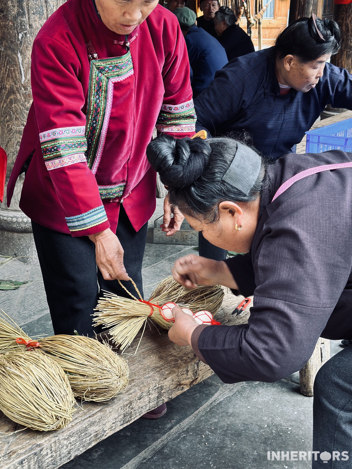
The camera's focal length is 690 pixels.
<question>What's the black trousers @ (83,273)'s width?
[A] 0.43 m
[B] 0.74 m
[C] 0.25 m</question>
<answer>A</answer>
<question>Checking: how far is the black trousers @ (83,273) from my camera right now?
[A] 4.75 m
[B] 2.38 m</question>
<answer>B</answer>
